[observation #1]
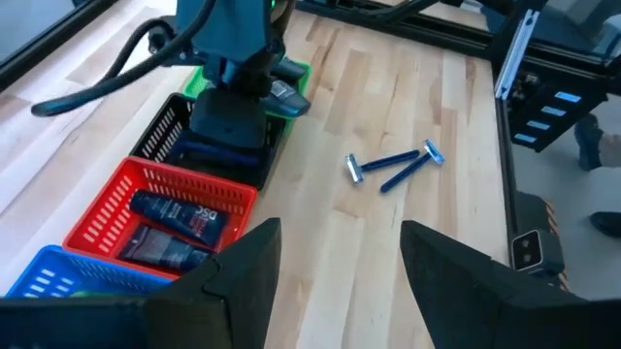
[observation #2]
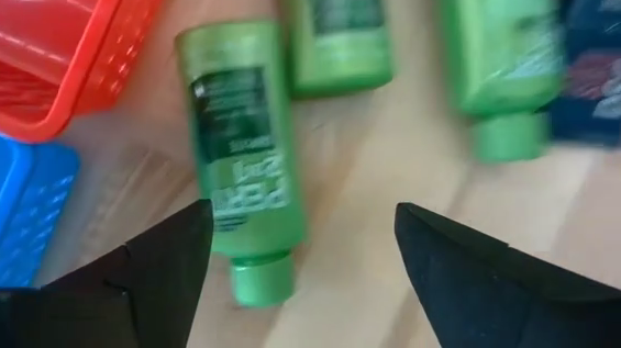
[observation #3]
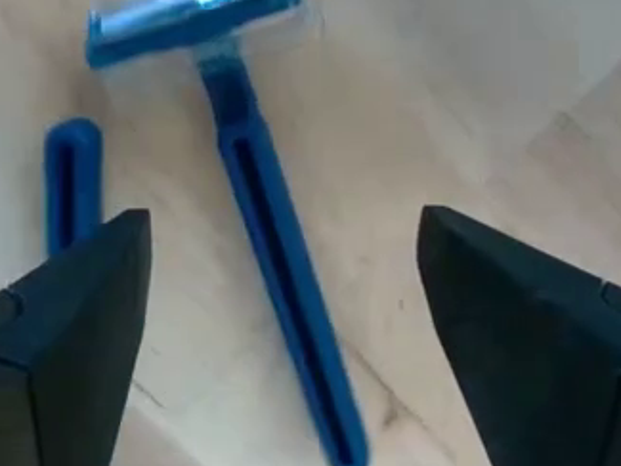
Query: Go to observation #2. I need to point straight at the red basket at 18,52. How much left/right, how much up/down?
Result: 13.0 cm to the left; 4.3 cm up
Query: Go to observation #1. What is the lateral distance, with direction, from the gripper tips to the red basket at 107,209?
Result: 23.8 cm to the left
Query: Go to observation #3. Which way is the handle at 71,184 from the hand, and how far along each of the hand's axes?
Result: 4.4 cm to the left; 0.4 cm up; 1.7 cm forward
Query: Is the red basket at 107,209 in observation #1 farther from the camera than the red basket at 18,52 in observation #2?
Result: yes
